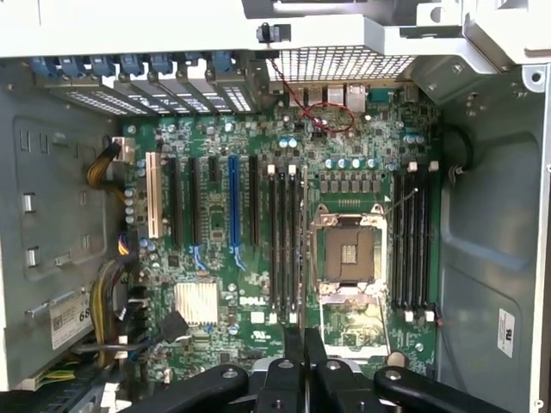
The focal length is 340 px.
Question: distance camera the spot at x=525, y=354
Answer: 21.2 cm

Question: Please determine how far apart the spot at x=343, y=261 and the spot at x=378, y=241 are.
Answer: 4.2 cm

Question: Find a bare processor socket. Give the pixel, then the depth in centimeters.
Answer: x=349, y=254, 34.9 cm

